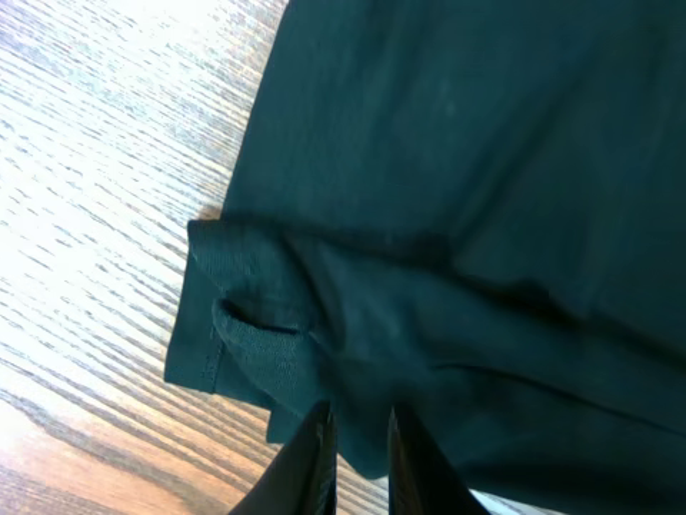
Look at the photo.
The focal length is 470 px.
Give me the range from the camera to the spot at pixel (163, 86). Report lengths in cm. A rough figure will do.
roughly 16 cm
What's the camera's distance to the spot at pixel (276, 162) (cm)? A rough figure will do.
roughly 17 cm
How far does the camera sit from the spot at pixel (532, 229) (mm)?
roughly 182 mm
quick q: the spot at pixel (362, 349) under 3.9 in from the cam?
nope
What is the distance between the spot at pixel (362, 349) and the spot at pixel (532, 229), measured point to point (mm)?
roughly 85 mm
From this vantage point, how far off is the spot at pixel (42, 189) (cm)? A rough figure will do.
roughly 18 cm
